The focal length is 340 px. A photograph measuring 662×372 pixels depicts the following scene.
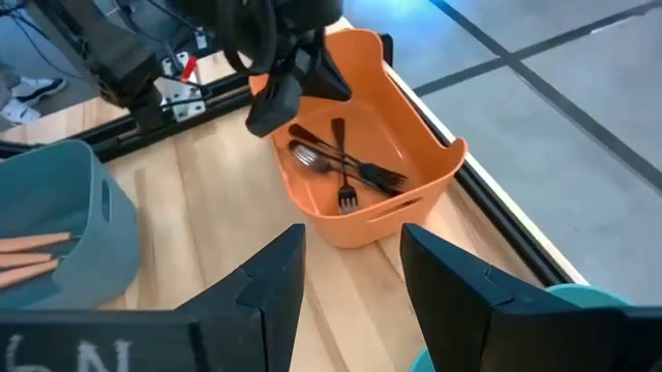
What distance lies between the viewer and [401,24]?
6.862 feet

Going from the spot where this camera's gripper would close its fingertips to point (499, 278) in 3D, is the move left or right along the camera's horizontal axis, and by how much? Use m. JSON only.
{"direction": "right", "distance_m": 0.025}

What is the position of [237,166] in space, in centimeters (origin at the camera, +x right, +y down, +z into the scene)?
(-13.8, -2.5, 50.9)

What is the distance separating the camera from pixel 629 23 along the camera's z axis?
6.017 ft

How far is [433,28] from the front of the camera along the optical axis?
202.9 cm

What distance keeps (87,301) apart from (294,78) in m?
0.350

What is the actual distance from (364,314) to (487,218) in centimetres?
19.1

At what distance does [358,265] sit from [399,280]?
0.166 feet

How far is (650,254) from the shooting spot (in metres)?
1.158

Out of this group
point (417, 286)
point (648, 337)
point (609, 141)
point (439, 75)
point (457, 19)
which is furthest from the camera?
point (457, 19)

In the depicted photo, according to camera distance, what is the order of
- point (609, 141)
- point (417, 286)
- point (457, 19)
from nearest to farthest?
point (417, 286) → point (609, 141) → point (457, 19)

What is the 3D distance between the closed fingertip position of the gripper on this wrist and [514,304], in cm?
5.4

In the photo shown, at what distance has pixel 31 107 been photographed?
202.4 cm

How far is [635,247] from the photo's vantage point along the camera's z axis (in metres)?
1.176

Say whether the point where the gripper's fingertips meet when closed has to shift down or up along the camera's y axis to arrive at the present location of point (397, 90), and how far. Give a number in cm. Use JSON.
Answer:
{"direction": "up", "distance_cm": 14.2}

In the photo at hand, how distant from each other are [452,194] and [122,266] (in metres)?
0.418

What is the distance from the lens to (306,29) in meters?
0.284

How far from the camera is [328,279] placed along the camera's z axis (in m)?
0.395

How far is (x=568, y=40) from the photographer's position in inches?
71.46

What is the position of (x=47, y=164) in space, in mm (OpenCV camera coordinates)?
(-358, -23, 423)

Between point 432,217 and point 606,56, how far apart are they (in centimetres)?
196.5

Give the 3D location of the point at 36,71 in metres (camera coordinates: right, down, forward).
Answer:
(-1.914, -0.730, 2.179)

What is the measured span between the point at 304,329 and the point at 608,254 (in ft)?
4.266

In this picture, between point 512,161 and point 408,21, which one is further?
point 408,21

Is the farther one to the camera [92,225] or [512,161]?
[512,161]

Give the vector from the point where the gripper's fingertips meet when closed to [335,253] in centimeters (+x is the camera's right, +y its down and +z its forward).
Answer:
(-0.2, 6.8, 30.3)

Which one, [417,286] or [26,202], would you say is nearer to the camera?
[417,286]
